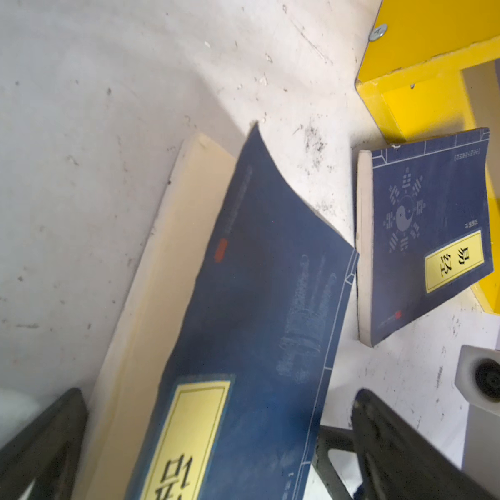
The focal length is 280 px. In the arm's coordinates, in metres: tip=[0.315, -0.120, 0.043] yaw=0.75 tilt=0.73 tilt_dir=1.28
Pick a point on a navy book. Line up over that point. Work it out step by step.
Navy book: pixel (236, 413)
Where the gripper would land: (202, 393)
Offset right in the image ≈ 0.017 m
Offset up in the image ≈ -0.016 m
Image right, in the arm's axes = (cos(yaw), sin(yaw)) = (cos(0.75), sin(0.75)) = (0.732, 0.682)
Image up, in the arm's axes = (-sin(yaw), cos(yaw)) = (-0.682, 0.732)
Move = offset right × image right + offset up × image up = 0.017 × (0.732, 0.682) + (-0.016) × (-0.682, 0.732) = (0.023, 0.000) m
Goal = tip + move = (0.315, -0.120) + (0.023, 0.000) = (0.338, -0.120) m
Length of the move = √(0.023² + 0.000²) = 0.023 m
Lined up to begin with (within 0.02 m)? 0.023 ≥ 0.02, so no
